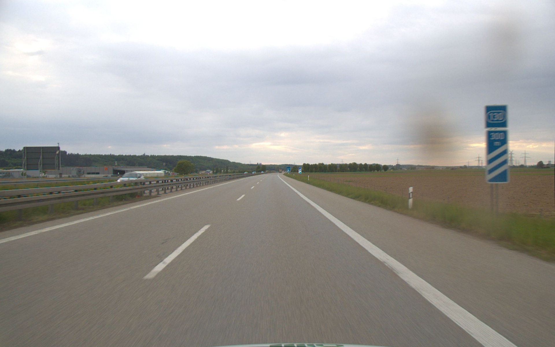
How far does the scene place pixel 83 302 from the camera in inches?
213

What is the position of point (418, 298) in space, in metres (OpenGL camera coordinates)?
(1.68, -1.50, -5.75)

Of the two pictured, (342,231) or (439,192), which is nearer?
(342,231)

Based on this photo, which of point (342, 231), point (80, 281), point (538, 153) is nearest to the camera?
point (80, 281)

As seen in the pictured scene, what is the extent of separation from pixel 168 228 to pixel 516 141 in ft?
30.4

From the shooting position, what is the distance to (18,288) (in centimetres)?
601

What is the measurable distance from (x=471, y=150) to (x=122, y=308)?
11.6m

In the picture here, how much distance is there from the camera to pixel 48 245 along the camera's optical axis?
9400 mm

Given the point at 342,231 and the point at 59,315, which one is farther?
the point at 342,231

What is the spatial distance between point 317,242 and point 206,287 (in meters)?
4.47

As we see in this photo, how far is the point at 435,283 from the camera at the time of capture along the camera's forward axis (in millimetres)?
6519

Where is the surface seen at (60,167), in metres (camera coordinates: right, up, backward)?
(-24.83, 0.31, -52.27)

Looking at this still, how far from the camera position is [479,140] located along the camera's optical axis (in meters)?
15.7

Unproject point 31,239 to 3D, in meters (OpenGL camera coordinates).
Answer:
(-5.46, -1.43, -10.18)

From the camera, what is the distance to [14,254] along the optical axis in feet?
27.9

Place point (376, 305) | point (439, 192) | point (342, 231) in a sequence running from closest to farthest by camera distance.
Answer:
point (376, 305)
point (342, 231)
point (439, 192)

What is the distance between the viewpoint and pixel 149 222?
1377cm

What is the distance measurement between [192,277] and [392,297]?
114 inches

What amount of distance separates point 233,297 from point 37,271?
3358 millimetres

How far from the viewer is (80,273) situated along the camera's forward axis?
6.86 m

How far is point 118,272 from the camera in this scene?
709 centimetres

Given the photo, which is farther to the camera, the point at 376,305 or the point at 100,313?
the point at 376,305

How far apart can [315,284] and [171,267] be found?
8.00ft
